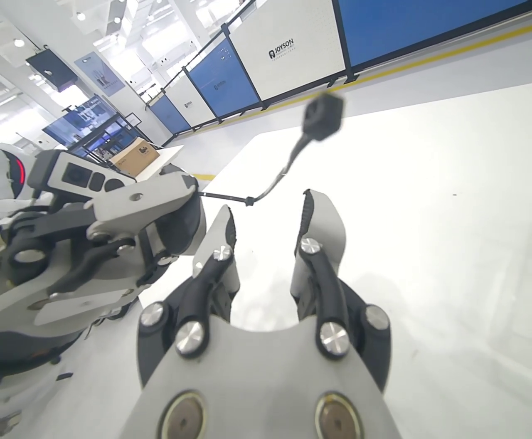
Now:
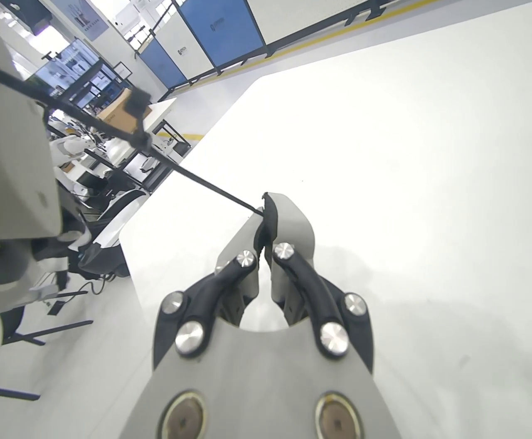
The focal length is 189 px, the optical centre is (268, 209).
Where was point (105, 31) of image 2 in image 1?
[121, 89]
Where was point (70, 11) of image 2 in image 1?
[94, 74]
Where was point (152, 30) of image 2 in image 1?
[163, 89]
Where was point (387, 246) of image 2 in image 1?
[360, 272]
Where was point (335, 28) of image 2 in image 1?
[319, 89]
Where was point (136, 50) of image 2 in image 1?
[147, 103]
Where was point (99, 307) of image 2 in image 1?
[83, 355]
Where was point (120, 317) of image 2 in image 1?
[106, 367]
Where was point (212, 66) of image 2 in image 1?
[214, 116]
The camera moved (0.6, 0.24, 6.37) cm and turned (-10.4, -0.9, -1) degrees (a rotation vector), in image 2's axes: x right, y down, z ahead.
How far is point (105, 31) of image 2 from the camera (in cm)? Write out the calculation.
Match in image 1: (121, 89)
Lens distortion: too large to triangulate
Depth ≈ 354.7 cm
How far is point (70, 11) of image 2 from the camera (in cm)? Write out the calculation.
Match in image 1: (94, 74)
Lens distortion: too large to triangulate
Depth ≈ 323.7 cm
